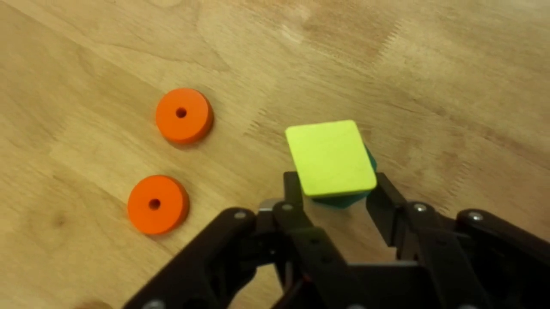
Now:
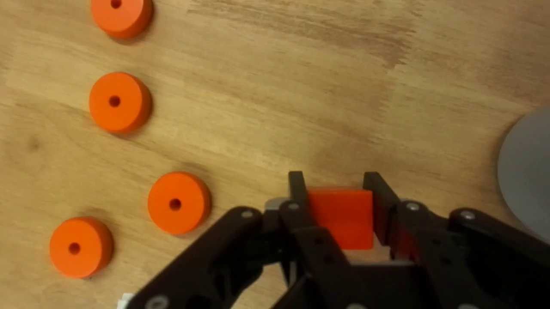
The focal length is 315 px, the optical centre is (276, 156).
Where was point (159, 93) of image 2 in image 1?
[197, 202]
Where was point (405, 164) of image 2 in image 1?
out of view
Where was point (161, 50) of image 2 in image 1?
[210, 163]
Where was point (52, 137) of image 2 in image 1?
[79, 218]
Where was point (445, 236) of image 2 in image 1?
on the gripper
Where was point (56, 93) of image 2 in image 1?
[97, 176]
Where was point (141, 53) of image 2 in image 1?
[190, 160]
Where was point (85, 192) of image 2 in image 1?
[96, 283]
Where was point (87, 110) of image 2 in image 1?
[123, 201]
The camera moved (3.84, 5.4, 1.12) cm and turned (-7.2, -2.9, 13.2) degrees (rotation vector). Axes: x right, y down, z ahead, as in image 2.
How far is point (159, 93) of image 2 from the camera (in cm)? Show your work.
In image 1: (197, 202)
Lens distortion: small
Without the rotation = (197, 202) rotated by (7.2, 2.9, -13.2) degrees = (222, 177)
Shift in y = 177 - 93 = 84 px
Pixels from centre = 177 - 156 = 21 px
Depth = (focal length * move down - pixels from centre * move ahead) / shift = (315 * 5.4 - 21 * 1.12) / 84 = (1701 - 23.52) / 84 = 1677.48 / 84 = 20.0 cm
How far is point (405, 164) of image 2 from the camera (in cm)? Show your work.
In image 1: out of view, so can't triangulate
Estimated depth ≈ 18.0 cm
